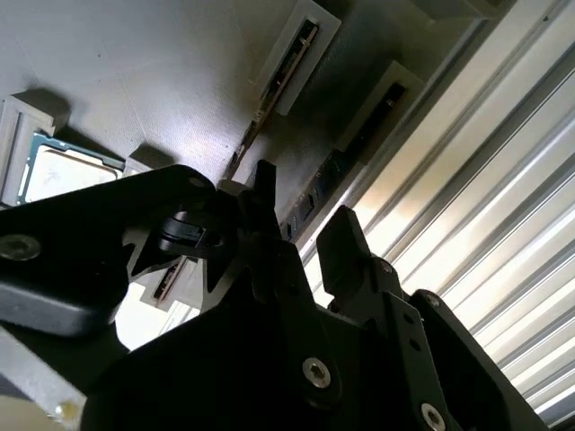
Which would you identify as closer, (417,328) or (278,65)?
(417,328)

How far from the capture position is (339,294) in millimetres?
121

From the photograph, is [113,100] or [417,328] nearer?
[417,328]

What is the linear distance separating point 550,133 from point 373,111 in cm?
9.3

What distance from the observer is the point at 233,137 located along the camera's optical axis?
15.2cm

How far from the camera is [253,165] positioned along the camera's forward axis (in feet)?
0.520

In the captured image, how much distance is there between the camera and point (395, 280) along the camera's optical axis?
11.5 centimetres

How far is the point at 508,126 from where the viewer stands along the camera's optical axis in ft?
0.513

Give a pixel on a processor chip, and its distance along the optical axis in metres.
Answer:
[68, 174], 0.150 metres

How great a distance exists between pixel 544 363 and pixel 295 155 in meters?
0.220

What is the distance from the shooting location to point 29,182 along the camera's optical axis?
0.150 m

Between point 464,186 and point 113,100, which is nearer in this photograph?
point 113,100

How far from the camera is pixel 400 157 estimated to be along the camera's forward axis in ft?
0.534

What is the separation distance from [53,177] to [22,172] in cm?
1.3

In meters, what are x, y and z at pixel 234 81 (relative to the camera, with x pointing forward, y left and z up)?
(0.141, 0.021, 0.053)

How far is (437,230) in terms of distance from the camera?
18.2 centimetres

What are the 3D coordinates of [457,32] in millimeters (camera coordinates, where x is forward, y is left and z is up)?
(135, -66, 70)

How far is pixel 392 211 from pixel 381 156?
30mm
